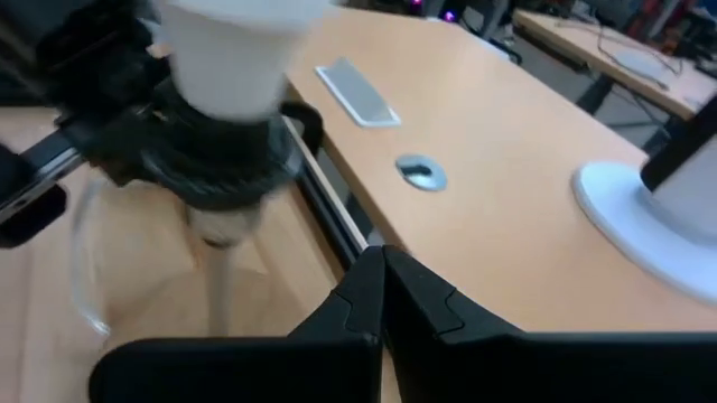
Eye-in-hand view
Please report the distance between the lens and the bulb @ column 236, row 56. 14.4 cm
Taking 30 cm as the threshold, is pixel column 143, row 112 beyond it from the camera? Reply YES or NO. NO
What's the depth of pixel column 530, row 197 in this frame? 54.6 cm
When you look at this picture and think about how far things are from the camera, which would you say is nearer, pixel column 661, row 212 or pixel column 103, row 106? pixel column 103, row 106
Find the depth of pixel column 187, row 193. 17.4 cm
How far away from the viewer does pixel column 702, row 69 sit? 146.4 cm
